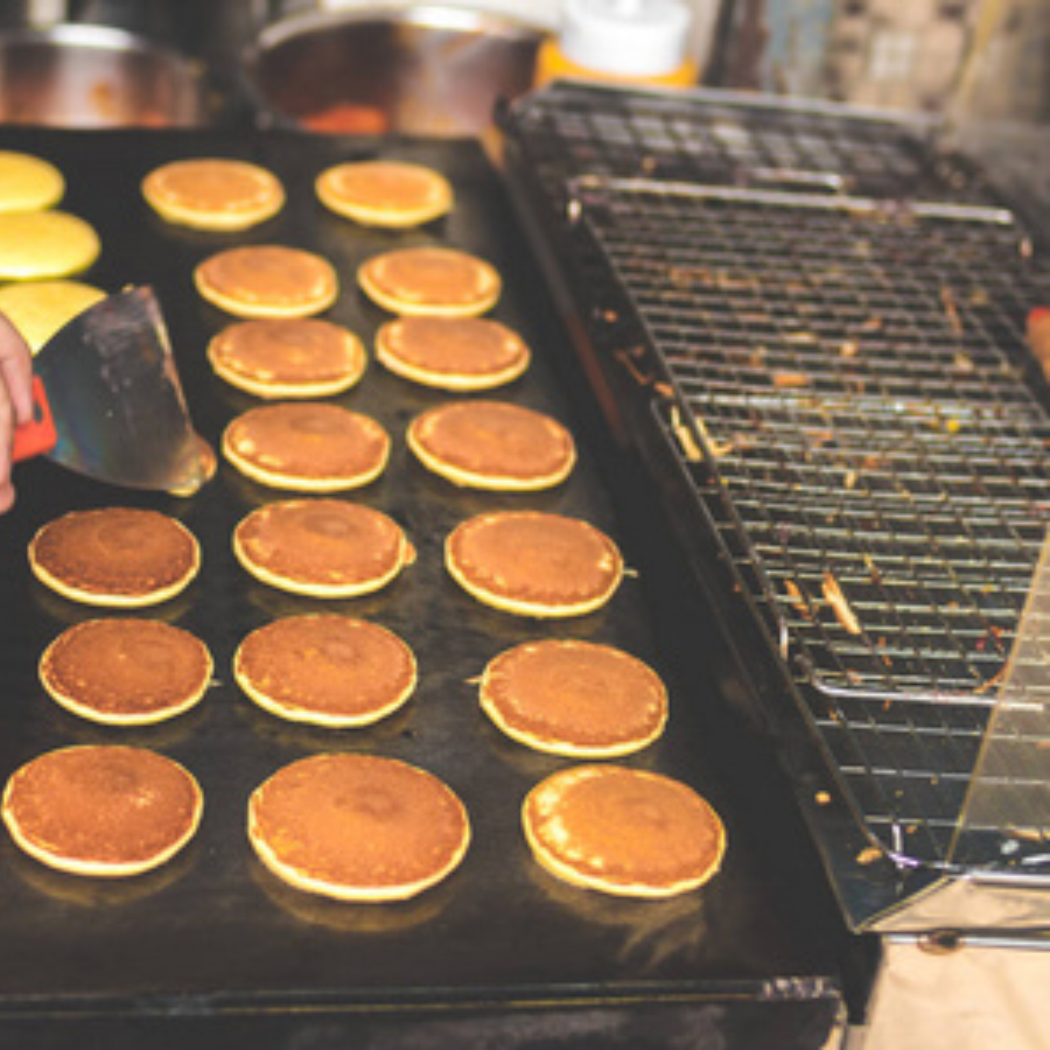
Question: Between the cooking pancake seen at <358, 827> and the metal spatula, which is further from where the shot was taken?
A) the cooking pancake B) the metal spatula
Answer: B) the metal spatula

Question: Compute the real length of the cooking pancake seen at <358, 827>.
A) 84 millimeters B) 51 millimeters
Answer: A) 84 millimeters

